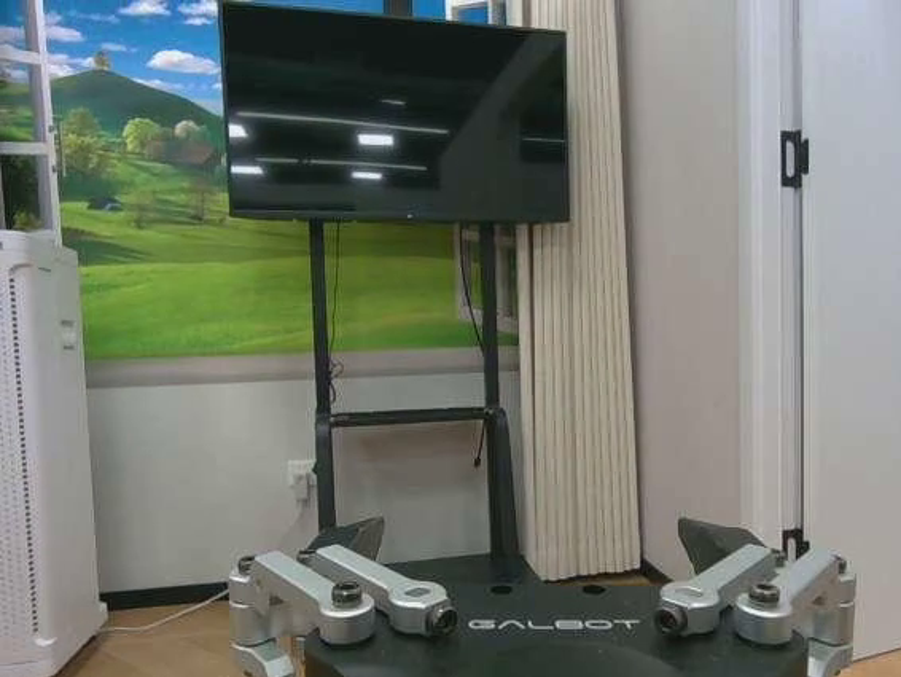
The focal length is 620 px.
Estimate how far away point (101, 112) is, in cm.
178.1
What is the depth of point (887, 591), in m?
1.51
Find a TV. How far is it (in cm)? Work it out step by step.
Pixel: (395, 113)
Opposite edges: (225, 111), (567, 120)
Apparent size = √((567 - 225)² + (120 - 111)²) = 342 px
True size ≈ 94.5 cm
Depth = focal length × true size / apparent size = 620 × 94.5 / 342 = 171.3 cm
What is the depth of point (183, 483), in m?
1.90
